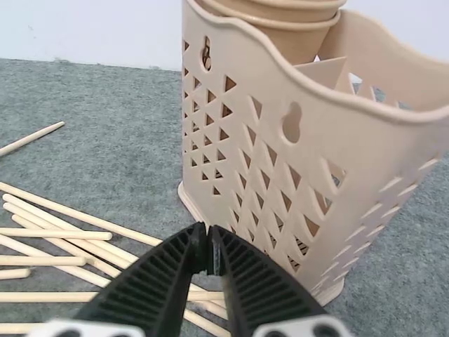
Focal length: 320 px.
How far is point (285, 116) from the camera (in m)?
0.13
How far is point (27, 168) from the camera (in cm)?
26.4
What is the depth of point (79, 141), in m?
0.30
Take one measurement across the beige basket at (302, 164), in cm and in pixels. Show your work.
Real size ≈ 14.1 cm
Edge pixels: (184, 48), (407, 199)
Size in pixels = √((407 − 184)² + (199 − 48)²) = 269 px
